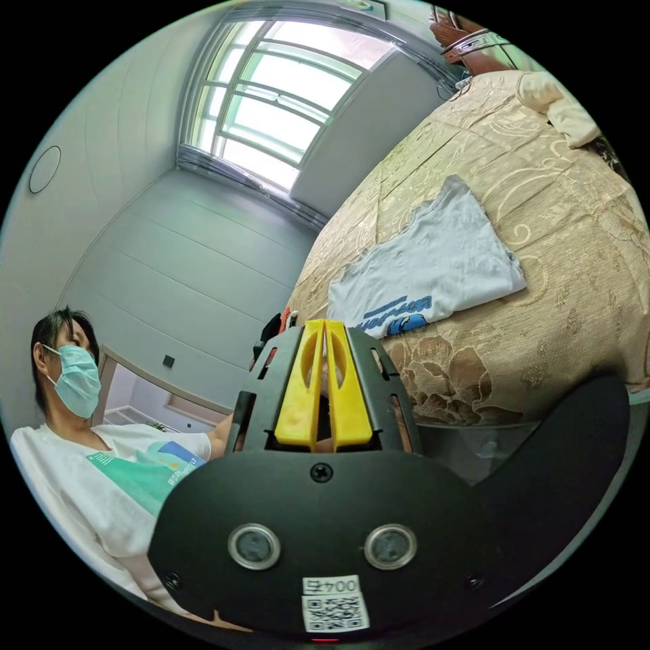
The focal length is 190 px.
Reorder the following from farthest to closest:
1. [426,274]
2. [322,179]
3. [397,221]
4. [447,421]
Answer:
[322,179] → [397,221] → [426,274] → [447,421]

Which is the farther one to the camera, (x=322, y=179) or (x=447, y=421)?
(x=322, y=179)

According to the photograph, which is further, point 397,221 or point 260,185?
point 260,185

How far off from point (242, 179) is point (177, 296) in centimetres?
241.0

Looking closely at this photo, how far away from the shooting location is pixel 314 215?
317.1 cm

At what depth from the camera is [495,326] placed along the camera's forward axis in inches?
10.31

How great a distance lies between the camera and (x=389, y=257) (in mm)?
687

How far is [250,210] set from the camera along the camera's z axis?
2.92 m

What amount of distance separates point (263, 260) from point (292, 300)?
1.46 meters

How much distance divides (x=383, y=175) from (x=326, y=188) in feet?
6.29

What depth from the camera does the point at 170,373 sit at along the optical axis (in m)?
1.90

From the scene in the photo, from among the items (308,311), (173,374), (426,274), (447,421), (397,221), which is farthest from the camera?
(173,374)

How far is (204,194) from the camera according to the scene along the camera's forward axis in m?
2.49

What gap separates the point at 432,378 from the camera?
35.4 cm

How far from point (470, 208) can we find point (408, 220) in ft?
1.13

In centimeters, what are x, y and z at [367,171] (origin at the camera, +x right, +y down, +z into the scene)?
(58.9, -236.9, 218.3)

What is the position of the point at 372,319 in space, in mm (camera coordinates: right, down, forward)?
(147, -42, 606)

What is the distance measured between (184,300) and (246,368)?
129.3 cm

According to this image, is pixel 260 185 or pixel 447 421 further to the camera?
pixel 260 185

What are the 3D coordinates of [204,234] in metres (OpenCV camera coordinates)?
(-1.970, -1.563, 2.442)

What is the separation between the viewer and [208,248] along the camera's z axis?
244.6cm

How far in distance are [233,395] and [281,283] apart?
6.041 feet

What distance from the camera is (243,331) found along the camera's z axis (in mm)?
2516
